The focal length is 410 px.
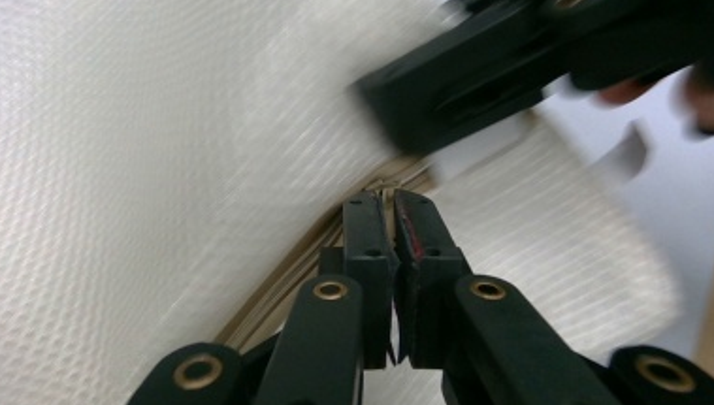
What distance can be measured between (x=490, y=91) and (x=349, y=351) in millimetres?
88

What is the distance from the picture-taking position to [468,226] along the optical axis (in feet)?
0.431

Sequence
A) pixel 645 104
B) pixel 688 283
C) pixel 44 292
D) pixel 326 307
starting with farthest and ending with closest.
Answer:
pixel 645 104 > pixel 688 283 > pixel 44 292 > pixel 326 307

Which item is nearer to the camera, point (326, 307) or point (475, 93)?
point (326, 307)

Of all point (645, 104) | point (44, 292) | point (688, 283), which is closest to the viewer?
point (44, 292)

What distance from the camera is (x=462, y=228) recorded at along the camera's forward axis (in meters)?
0.131

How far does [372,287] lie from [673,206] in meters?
0.236

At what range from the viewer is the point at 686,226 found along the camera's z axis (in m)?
0.228

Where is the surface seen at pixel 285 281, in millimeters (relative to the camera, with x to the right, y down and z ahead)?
(-19, 21, 109)

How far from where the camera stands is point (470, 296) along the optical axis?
0.217 feet

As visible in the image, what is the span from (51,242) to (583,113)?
10.84 inches

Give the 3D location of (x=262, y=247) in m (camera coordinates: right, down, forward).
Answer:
(-0.026, 0.012, 0.110)

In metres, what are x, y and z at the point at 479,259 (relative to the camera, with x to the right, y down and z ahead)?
(0.040, 0.018, 0.133)

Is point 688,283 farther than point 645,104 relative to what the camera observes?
No

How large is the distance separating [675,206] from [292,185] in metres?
0.231

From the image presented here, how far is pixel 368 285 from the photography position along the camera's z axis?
0.076 meters

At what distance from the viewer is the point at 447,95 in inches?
4.46

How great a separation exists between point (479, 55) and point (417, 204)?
46 millimetres

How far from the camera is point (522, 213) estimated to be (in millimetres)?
133

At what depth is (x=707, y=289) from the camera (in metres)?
0.213

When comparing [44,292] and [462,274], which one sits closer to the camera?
[462,274]

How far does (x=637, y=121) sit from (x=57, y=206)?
1.016 feet

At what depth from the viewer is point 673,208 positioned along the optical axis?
23.3 centimetres
